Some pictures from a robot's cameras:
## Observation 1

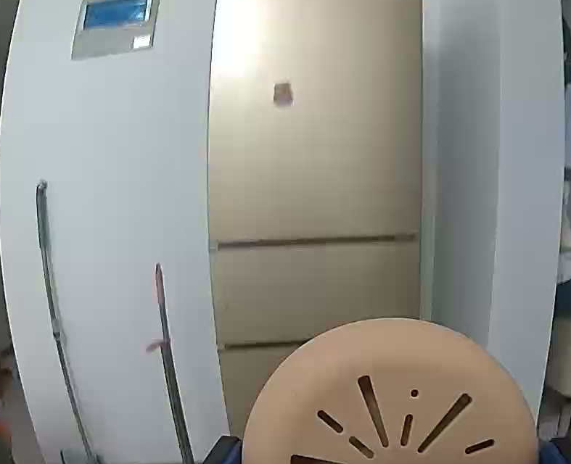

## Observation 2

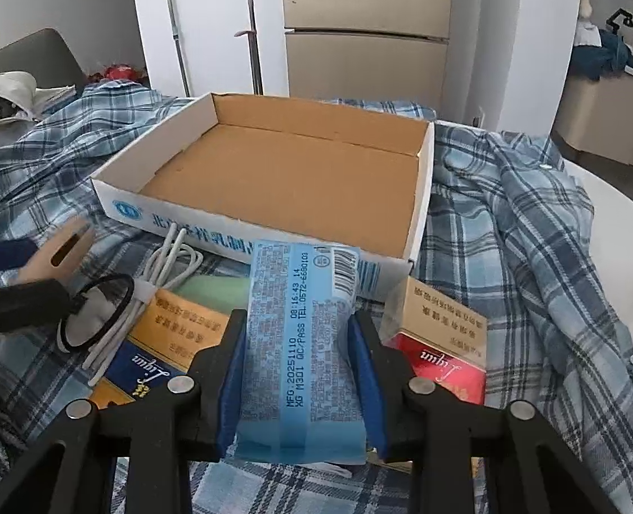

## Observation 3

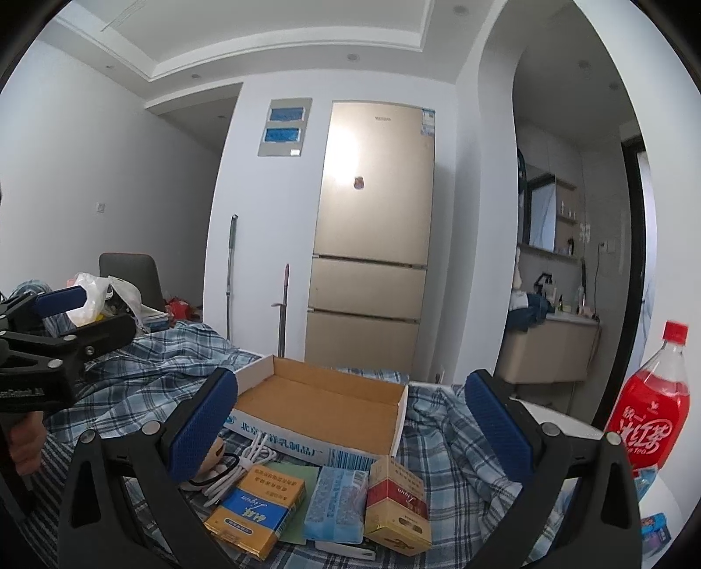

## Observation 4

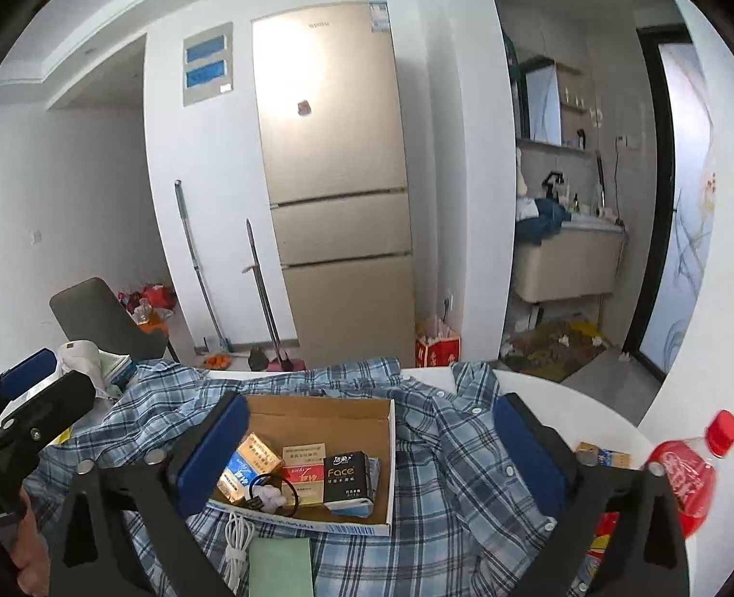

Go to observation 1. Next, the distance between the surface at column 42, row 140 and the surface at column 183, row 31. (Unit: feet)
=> ~2.1 ft
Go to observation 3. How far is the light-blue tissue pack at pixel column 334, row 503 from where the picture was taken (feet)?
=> ~0.5 ft
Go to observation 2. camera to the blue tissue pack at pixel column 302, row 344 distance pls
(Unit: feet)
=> ~0.3 ft
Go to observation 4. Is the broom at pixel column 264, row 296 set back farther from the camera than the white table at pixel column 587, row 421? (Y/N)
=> Y
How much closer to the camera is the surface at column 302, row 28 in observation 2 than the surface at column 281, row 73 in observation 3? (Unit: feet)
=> 2.2 ft
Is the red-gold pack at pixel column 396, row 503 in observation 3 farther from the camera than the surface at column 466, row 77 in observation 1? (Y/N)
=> N
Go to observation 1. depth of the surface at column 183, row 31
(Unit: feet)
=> ~4.9 ft
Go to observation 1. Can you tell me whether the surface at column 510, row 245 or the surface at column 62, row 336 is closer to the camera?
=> the surface at column 510, row 245
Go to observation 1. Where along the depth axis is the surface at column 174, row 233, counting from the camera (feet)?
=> ~5.0 ft
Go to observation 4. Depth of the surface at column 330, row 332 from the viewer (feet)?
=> ~4.2 ft
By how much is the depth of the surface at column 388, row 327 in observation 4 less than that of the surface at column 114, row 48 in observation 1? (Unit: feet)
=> 0.7 ft
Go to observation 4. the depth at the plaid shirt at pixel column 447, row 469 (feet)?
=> ~1.0 ft
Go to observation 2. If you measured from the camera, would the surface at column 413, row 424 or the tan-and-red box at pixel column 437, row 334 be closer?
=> the surface at column 413, row 424
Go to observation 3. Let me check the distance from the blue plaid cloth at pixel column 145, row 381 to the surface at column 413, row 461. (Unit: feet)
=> ~1.3 ft
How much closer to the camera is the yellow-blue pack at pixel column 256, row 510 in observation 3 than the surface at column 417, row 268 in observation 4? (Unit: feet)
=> 5.2 ft
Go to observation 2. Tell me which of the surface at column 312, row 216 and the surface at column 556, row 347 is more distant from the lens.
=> the surface at column 312, row 216
